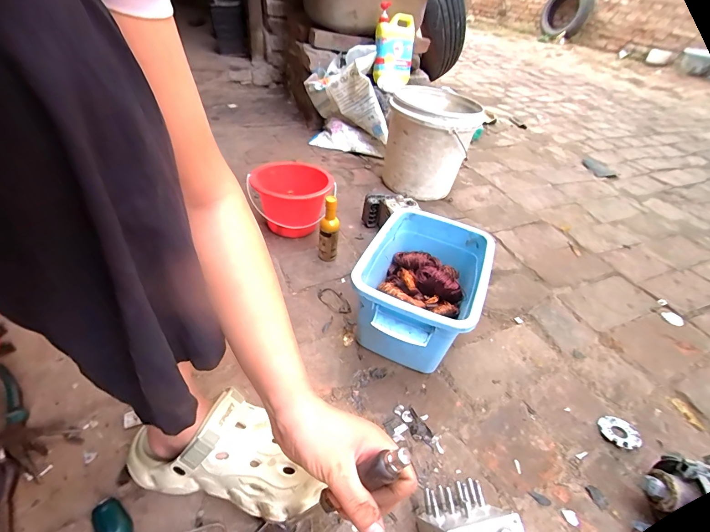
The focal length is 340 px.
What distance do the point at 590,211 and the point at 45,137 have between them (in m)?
1.338

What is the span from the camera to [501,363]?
622 millimetres

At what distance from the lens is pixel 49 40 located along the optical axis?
15.8cm

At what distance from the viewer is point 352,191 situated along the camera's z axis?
1040 mm

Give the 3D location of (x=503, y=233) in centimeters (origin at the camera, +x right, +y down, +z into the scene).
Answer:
(41.2, -9.0, 94.7)

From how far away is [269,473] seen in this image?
0.363 metres

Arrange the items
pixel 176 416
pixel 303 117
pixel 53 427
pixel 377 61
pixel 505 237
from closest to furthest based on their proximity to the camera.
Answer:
pixel 176 416, pixel 53 427, pixel 505 237, pixel 377 61, pixel 303 117

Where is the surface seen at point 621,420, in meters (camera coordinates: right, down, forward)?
(0.428, 0.248, 0.549)

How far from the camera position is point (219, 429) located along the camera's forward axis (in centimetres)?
37.4

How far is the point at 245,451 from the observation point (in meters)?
0.377

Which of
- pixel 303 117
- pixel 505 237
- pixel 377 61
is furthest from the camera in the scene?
pixel 303 117

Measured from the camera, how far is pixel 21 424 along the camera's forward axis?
453 millimetres

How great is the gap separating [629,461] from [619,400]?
106mm

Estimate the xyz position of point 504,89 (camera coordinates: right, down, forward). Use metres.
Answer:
(0.942, -1.114, 2.158)

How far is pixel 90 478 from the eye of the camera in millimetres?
430

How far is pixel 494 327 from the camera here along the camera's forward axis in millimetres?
686

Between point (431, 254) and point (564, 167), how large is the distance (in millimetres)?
1031

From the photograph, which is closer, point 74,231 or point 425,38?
point 74,231

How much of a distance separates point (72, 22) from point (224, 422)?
36.4 centimetres

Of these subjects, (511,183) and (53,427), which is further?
(511,183)

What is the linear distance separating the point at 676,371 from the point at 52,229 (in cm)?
89.6

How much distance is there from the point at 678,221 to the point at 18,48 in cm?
150.0

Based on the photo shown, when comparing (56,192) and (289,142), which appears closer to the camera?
(56,192)
